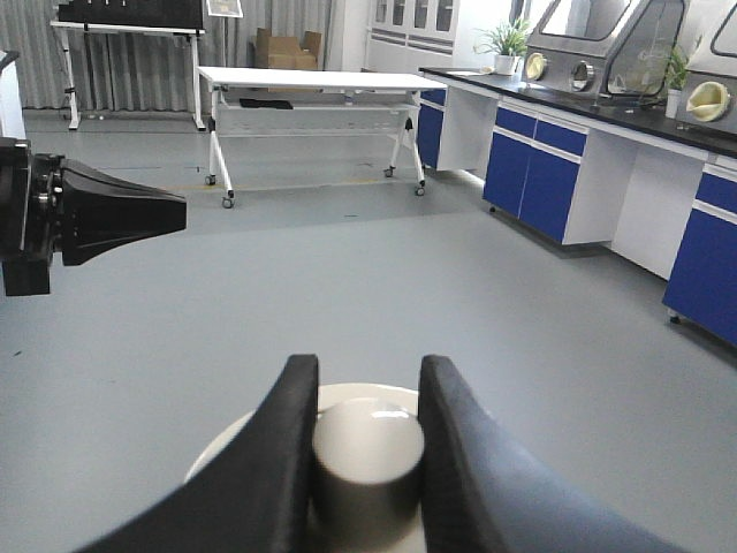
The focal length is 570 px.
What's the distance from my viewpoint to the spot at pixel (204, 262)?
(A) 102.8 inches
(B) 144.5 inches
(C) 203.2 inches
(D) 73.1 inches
A
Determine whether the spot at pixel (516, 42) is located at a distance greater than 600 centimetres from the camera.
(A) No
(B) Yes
A
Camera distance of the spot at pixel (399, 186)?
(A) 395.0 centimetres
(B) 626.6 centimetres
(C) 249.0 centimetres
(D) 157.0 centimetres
A
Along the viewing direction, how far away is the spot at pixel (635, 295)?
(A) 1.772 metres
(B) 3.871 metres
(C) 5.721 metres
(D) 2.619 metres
D
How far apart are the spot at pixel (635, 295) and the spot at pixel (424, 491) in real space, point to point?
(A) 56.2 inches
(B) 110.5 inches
B
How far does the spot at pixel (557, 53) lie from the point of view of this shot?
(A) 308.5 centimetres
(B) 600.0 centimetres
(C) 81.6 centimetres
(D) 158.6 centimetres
A
